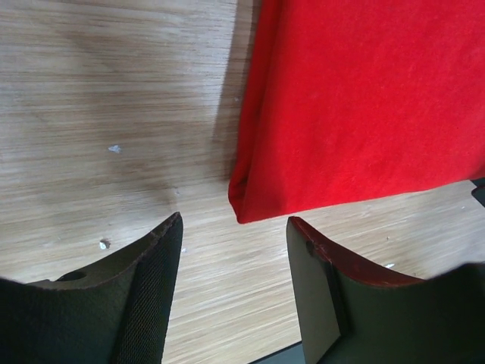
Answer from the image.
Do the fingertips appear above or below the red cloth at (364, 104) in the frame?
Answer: Below
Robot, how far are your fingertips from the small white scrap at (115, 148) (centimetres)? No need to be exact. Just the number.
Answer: 7
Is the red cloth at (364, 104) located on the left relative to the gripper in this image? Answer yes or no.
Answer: No
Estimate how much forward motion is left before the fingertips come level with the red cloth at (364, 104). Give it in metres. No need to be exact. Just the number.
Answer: 0.05
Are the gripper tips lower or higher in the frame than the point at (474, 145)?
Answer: Lower
